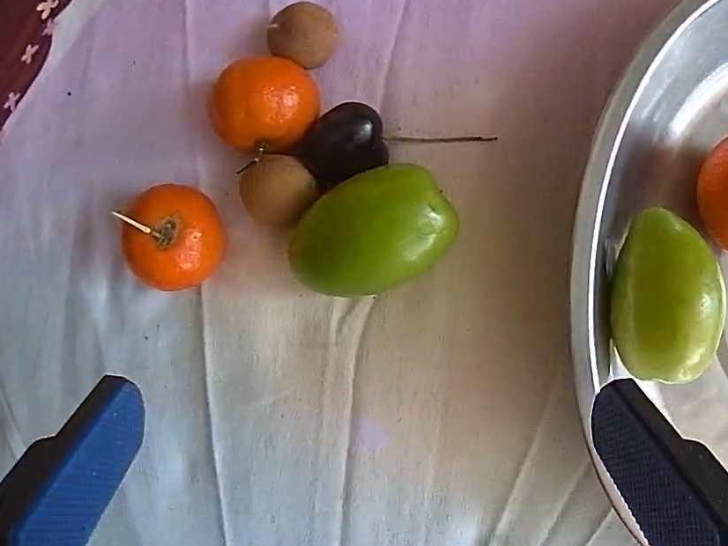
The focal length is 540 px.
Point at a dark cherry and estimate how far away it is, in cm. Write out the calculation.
Pixel: (345, 143)
Edge pixels: (299, 159), (382, 126)
Size in pixels = sqrt((382 - 299)^2 + (159 - 126)^2) = 89 px
Actual size ≈ 2.9 cm
Distance from the camera = focal length * actual size / size in pixels = 540 * 2.9 / 89 = 17.6 cm
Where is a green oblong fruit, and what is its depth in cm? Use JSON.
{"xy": [669, 291], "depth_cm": 13.6}
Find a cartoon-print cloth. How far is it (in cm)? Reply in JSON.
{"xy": [360, 517], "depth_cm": 17.3}
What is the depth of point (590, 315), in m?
0.14
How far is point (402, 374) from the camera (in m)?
0.18
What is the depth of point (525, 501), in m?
0.16
